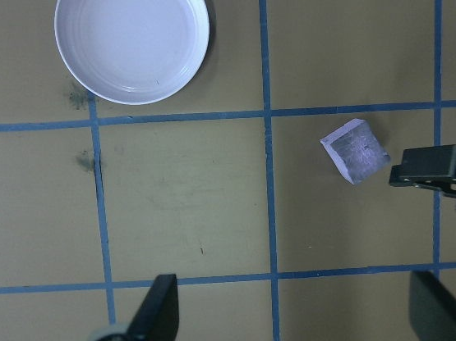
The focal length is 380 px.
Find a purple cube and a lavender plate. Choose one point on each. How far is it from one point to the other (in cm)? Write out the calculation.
Purple cube: at (356, 151), depth: about 47.8 cm
Lavender plate: at (131, 25), depth: about 50.9 cm
Difference in the image plane: about 33.8 cm
Depth difference = 50.9 - 47.8 = 3.1 cm
Distance = sqrt(difference in the image plane^2 + depth difference^2) = sqrt(33.8^2 + 3.1^2) = 33.9 cm
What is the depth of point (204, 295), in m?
0.56
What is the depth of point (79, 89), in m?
0.52
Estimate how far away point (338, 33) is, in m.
0.52
